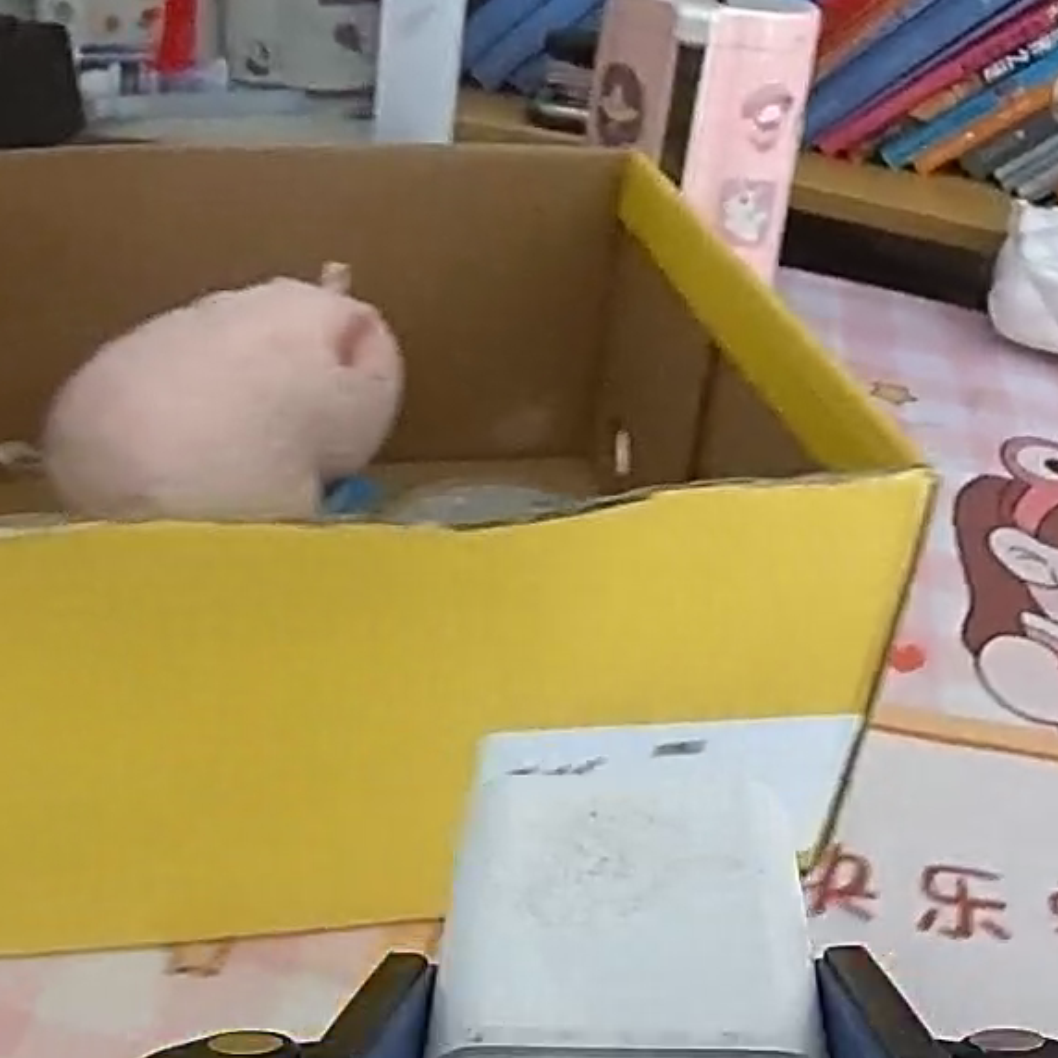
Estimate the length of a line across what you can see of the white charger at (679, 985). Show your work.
True size ≈ 3.6 cm
Edge pixels: (438, 975), (817, 992)
Size in pixels = √((817 − 438)² + (992 − 975)²) = 379 px
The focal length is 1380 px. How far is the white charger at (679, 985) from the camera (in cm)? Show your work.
Distance = focal length × true size ÷ size in pixels = 1380 × 3.6 ÷ 379 = 13.1 cm
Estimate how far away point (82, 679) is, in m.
0.243
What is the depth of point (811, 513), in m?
0.271
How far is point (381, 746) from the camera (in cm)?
27.3
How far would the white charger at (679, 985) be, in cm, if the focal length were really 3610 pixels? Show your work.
Distance = focal length × true size ÷ size in pixels = 3610 × 3.6 ÷ 379 = 34.3 cm
